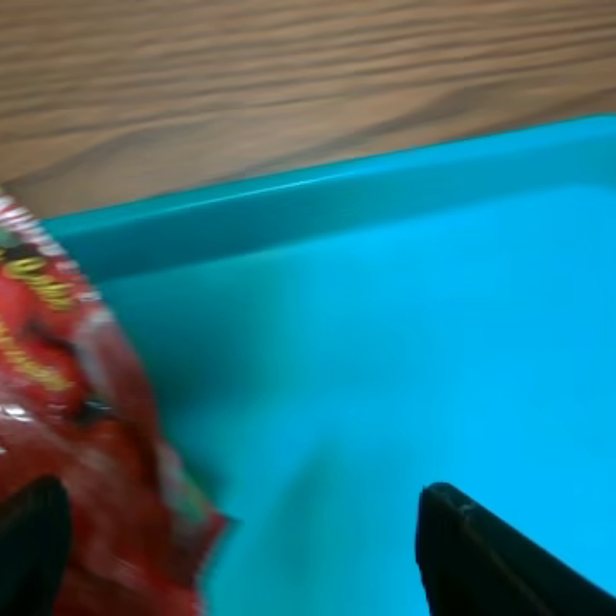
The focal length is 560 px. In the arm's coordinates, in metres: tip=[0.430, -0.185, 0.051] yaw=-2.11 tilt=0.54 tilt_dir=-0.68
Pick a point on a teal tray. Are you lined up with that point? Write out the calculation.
Teal tray: at (478, 313)
Where the gripper would land: (224, 447)
Error right in the image ≈ 0.075 m
Error up in the image ≈ 0.038 m
Image right, in the arm's axes = (cos(yaw), sin(yaw)) = (cos(-2.11), sin(-2.11)) = (-0.513, -0.858)
Image up, in the arm's axes = (-sin(yaw), cos(yaw)) = (0.858, -0.513)
Move = error right * image right + error up * image up = 0.075 * (-0.513, -0.858) + 0.038 * (0.858, -0.513) = (-0.006, -0.084) m
Target = tip + move = (0.430, -0.185) + (-0.006, -0.084) = (0.424, -0.269) m
Length of the move = sqrt((-0.006)^2 + (-0.084)^2) = 0.084 m
Lined up (within 0.02 m)? 0.084 >= 0.02, so no
